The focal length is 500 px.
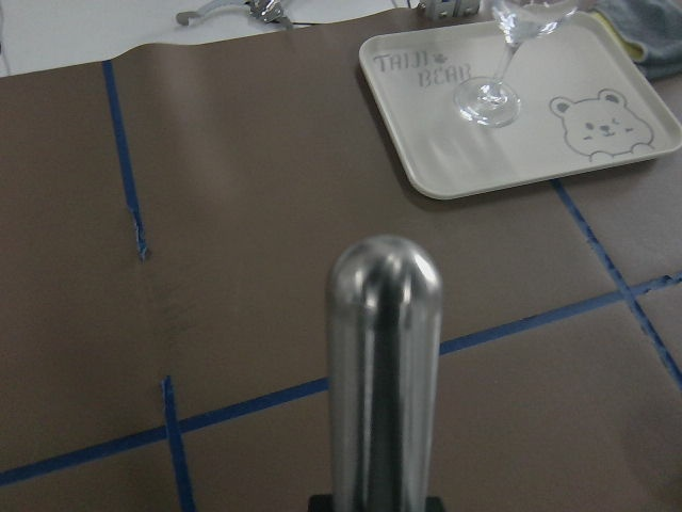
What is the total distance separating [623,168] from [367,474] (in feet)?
1.51

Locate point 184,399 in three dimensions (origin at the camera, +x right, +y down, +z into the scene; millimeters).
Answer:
(-116, 104, 366)

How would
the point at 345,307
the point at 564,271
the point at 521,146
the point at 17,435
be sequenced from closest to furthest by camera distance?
the point at 345,307
the point at 17,435
the point at 564,271
the point at 521,146

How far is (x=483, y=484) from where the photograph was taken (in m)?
0.36

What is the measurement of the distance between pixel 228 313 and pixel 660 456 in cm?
34.5

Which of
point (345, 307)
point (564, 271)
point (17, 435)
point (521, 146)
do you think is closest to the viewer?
point (345, 307)

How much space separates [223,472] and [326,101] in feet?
1.09

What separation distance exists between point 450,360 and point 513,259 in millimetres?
105

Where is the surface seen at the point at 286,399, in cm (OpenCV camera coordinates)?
(-4.1, 10.5, 37.0)

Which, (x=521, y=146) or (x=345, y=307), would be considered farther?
(x=521, y=146)

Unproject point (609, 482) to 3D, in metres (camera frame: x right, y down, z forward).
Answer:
(0.196, 0.164, 0.361)

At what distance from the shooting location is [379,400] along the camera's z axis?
0.323ft

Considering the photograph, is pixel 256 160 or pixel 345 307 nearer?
pixel 345 307

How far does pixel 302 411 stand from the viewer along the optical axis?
368 mm

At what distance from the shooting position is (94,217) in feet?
1.36

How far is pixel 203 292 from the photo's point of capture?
39.6 cm

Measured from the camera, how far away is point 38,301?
38.6 centimetres

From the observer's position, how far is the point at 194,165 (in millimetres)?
439

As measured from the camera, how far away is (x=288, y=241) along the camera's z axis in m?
0.42

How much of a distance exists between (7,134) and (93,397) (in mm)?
253

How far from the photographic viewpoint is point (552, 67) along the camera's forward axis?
0.50 metres

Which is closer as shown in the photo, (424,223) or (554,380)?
(554,380)

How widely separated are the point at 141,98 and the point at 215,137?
8.3 centimetres
